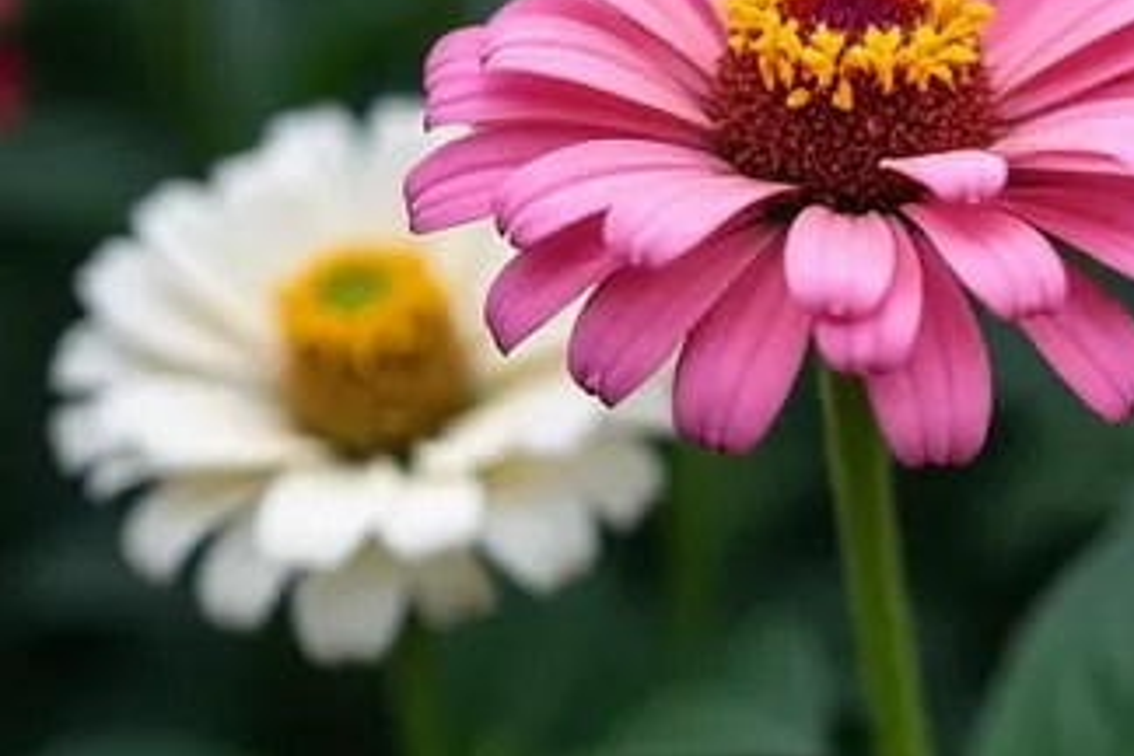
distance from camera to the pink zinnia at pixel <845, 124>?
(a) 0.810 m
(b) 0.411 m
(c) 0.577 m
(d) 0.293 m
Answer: (b)
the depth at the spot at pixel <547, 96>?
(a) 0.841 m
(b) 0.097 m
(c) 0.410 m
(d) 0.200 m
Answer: (c)
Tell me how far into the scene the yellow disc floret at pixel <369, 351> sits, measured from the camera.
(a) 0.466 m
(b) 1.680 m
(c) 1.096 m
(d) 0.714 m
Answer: (a)
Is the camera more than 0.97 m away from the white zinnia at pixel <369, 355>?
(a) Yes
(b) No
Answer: (b)
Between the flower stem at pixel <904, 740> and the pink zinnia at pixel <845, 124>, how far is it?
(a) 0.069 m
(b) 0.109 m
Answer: (a)
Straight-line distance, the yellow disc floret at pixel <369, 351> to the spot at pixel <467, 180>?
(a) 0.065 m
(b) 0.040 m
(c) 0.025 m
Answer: (a)
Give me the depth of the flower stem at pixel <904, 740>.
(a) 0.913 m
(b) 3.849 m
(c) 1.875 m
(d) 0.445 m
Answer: (d)
